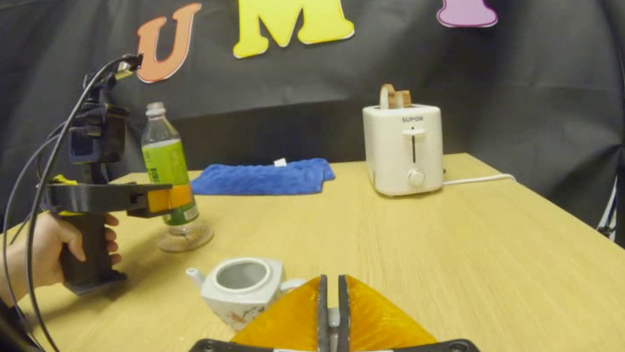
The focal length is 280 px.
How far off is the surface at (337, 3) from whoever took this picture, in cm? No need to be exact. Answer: 56 centimeters
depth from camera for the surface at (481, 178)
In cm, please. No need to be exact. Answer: 45 centimeters
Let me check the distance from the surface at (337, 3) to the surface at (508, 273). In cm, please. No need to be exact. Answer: 72 centimeters
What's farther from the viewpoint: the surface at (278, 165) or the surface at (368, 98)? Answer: The surface at (278, 165)
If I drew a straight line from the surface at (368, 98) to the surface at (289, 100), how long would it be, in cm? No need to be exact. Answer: 20 centimeters
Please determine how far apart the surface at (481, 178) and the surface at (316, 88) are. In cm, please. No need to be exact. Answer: 46 centimeters
